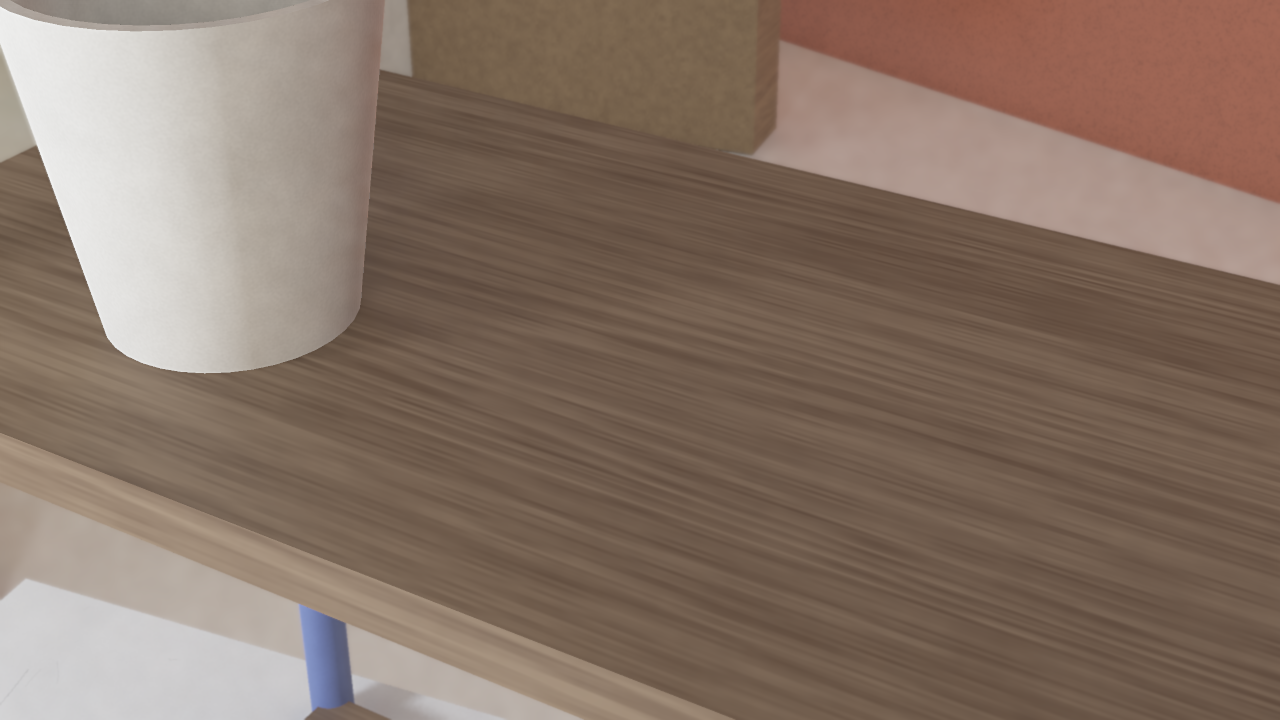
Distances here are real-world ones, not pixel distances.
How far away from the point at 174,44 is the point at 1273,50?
2334 millimetres

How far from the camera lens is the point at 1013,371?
1.282 ft

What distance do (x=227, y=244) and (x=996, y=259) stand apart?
0.18m

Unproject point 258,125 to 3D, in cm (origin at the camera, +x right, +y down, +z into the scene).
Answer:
(-7.3, -4.5, 35.7)

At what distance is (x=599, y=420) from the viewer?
0.38 meters

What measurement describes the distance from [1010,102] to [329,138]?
8.249ft

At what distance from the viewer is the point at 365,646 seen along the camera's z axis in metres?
1.74

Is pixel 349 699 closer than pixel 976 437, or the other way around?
pixel 976 437

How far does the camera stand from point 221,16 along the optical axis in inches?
16.35

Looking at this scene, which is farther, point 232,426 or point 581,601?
point 232,426

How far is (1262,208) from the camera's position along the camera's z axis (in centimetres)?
252.4

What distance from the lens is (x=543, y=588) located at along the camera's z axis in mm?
328

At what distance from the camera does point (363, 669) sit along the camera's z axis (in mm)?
1713

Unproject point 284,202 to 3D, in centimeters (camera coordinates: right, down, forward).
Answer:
(-7.1, -3.1, 37.1)

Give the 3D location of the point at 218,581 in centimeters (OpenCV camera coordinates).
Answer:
(-41.5, 21.8, 182.7)

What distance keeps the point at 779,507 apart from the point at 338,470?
0.281ft

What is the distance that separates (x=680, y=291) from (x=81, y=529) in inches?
63.05

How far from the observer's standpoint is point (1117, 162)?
2.65 m

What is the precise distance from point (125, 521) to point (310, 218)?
7.1 centimetres

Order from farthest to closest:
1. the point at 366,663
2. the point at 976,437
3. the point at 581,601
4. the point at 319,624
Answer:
the point at 366,663
the point at 319,624
the point at 976,437
the point at 581,601

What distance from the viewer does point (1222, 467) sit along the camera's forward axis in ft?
1.18

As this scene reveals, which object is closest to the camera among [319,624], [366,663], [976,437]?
[976,437]
